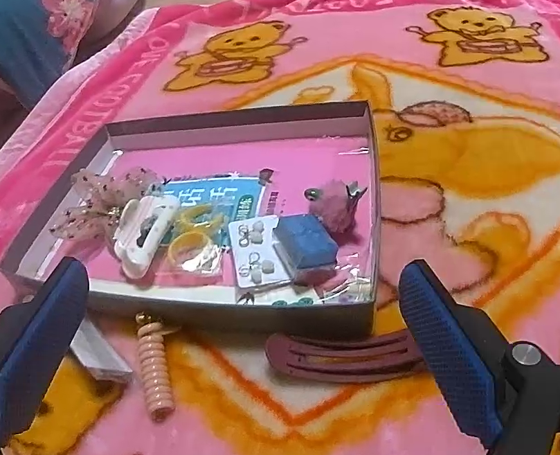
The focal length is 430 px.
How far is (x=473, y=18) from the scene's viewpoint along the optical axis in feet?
1.845

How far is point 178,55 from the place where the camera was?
2.098 feet

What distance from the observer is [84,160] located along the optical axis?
423 millimetres

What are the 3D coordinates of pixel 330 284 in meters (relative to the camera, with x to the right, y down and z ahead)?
(0.036, 0.041, 0.299)

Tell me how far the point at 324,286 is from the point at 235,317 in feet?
0.228

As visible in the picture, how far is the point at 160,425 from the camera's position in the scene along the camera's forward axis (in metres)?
0.239

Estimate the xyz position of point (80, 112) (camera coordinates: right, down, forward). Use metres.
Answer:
(-0.293, -0.162, 0.559)

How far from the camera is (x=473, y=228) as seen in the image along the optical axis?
0.311 metres

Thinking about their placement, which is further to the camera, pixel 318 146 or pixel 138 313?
pixel 318 146

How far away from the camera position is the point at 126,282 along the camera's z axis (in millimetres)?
330

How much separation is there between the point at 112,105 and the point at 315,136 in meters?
0.324

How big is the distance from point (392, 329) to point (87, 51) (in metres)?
0.764

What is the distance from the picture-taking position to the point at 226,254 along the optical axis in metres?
0.333

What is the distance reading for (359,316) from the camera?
0.816 ft

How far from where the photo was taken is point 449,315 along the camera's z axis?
98mm

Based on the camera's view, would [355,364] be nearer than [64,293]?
No

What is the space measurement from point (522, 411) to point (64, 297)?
0.108 metres

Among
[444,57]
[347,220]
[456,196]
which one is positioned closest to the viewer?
[347,220]

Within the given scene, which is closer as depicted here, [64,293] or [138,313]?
[64,293]

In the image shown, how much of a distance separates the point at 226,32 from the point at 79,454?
0.668 m

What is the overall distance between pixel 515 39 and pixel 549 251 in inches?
15.02

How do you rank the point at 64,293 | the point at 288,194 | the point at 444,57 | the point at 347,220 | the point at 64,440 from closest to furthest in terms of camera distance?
the point at 64,293, the point at 64,440, the point at 347,220, the point at 288,194, the point at 444,57

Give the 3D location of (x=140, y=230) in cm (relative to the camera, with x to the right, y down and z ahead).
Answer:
(-11.0, 0.4, 32.6)
